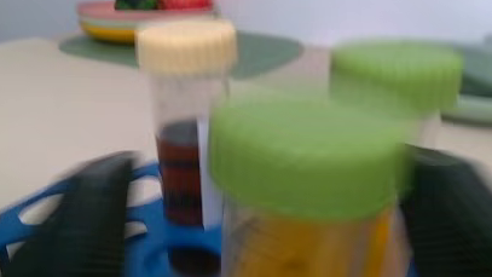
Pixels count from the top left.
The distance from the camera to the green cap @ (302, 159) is 0.078 m.
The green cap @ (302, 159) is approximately 0.035 m in width.
